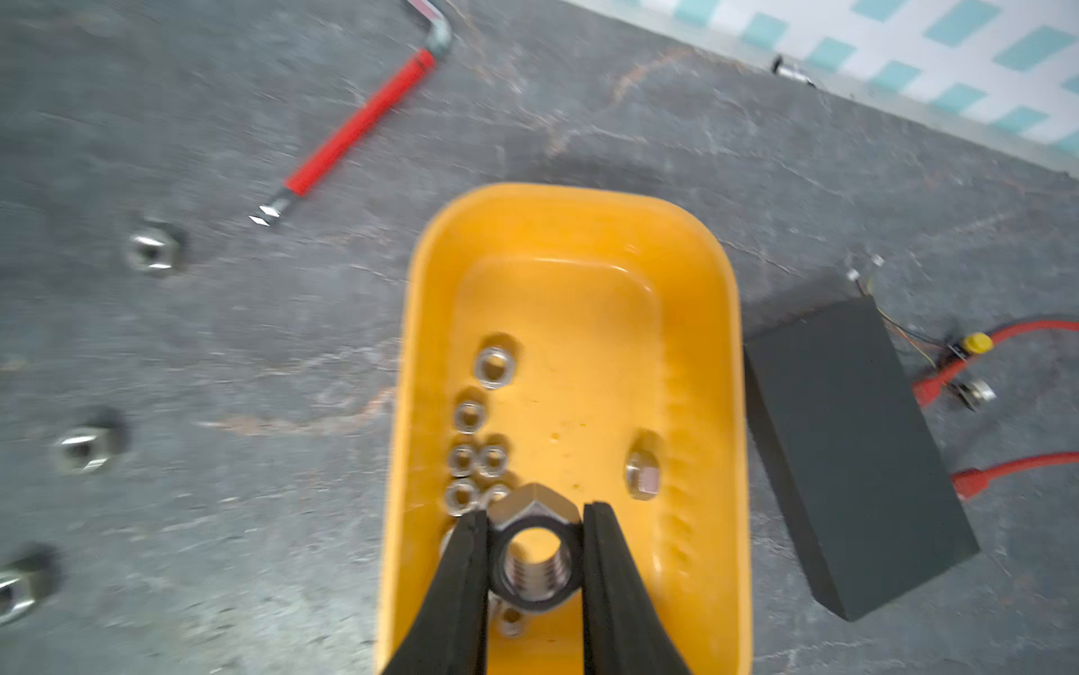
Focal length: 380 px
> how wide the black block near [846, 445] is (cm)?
10.6 centimeters
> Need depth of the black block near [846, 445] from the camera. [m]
0.234 meters
